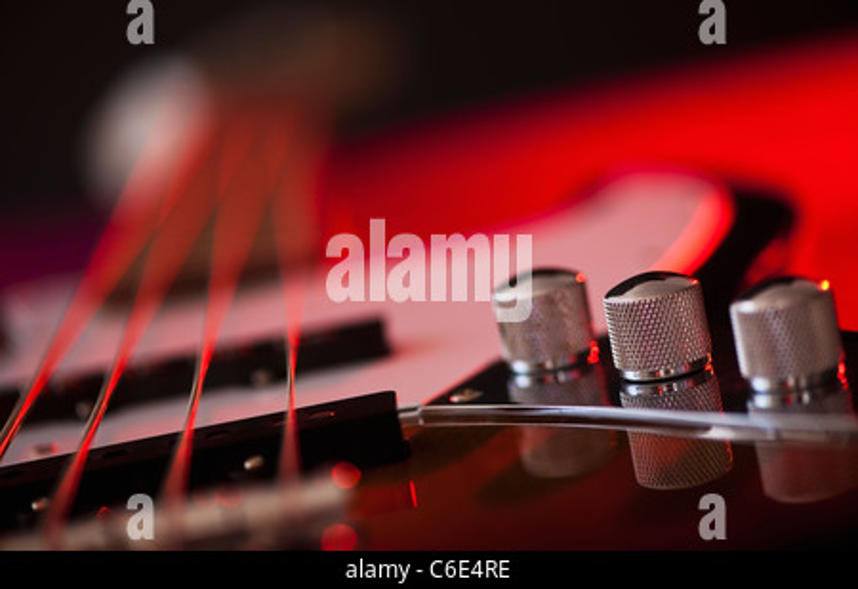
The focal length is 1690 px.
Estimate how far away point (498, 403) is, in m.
0.31
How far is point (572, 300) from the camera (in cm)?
32.3
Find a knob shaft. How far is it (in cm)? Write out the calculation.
Location: (786, 334)
Edge pixels: (784, 277), (790, 389)
Size in the image = sqrt((790 - 784)^2 + (389 - 277)^2) = 112 px
Physical size: about 1.9 cm
Depth = focal length * physical size / size in the image = 1690 * 1.9 / 112 = 28.7 cm
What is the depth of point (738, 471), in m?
0.27
